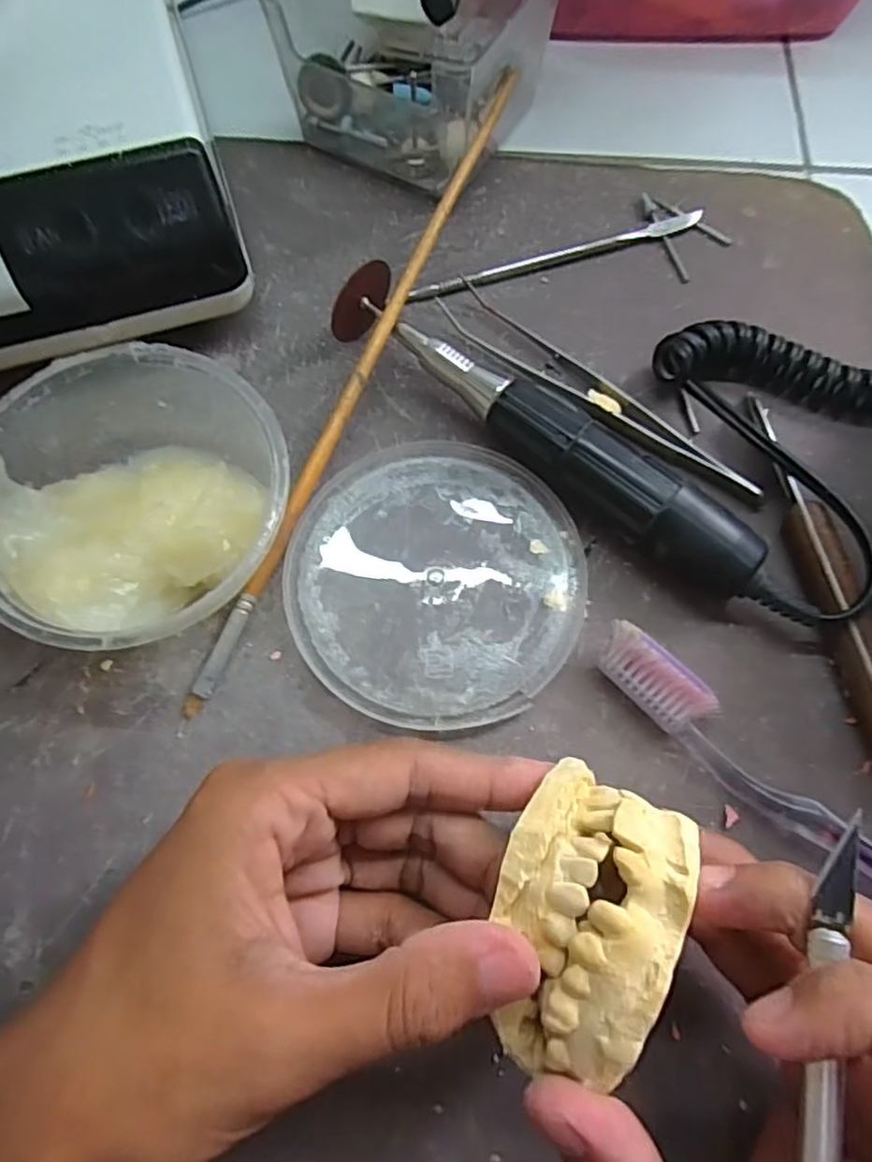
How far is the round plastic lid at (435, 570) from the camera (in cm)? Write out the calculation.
Edges: (282, 587), (587, 587)
Actual size across the line of sight ≈ 11.0 cm
Size in pixels = 587 - 282 = 305 px
Focal length ≈ 660 px
Distance from the camera = focal length · actual size / size in pixels = 660 · 11.0 / 305 = 23.8 cm
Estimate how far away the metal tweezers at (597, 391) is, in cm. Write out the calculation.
Edges: (458, 292), (755, 504)
Actual size across the line of sight ≈ 14.3 cm
Size in pixels = √((755 - 458)² + (504 - 292)²) = 365 px
Distance from the camera = focal length · actual size / size in pixels = 660 · 14.3 / 365 = 25.9 cm
